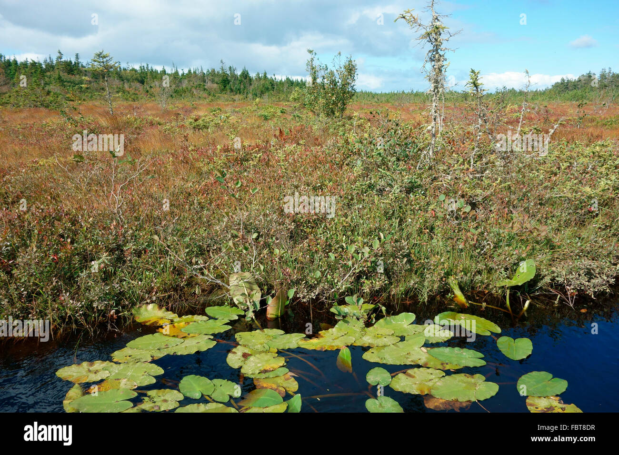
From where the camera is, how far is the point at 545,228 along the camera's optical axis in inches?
173

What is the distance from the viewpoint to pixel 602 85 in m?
39.4

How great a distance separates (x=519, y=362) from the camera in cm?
304

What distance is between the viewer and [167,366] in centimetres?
300

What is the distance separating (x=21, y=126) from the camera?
51.9ft

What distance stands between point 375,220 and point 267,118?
42.2 ft

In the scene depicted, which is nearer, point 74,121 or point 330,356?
point 330,356

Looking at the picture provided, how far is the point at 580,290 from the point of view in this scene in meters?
4.36

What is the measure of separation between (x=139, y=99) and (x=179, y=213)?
38.3 metres

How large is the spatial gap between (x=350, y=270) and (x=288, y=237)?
3.01ft

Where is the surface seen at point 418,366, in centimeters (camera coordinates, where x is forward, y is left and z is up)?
(300, -92, -117)

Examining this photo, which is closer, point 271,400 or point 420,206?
point 271,400

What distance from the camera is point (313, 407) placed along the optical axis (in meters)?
2.56

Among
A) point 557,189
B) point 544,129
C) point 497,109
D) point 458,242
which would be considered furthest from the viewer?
point 544,129

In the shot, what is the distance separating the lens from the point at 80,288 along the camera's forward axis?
12.2 feet

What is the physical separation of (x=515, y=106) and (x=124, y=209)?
21.4ft

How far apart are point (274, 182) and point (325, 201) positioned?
3.95 feet

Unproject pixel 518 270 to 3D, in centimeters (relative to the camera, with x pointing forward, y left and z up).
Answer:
(404, -238, -49)

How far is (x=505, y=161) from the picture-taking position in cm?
624

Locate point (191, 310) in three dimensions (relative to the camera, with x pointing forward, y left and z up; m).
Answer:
(4.05, 1.34, -0.94)

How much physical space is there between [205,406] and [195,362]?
71 centimetres

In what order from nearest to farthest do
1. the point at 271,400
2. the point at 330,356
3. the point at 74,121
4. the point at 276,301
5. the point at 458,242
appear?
1. the point at 271,400
2. the point at 330,356
3. the point at 276,301
4. the point at 458,242
5. the point at 74,121

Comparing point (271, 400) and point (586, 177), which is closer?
point (271, 400)
